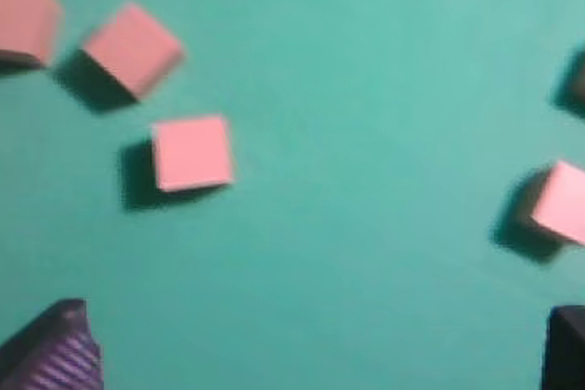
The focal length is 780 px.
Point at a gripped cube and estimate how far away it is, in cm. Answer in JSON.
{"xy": [135, 48], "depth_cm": 34.7}
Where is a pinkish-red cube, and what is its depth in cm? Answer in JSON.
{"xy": [191, 147], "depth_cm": 34.0}
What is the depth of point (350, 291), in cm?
36.7
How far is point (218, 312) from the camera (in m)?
0.359
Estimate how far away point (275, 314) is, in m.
0.362
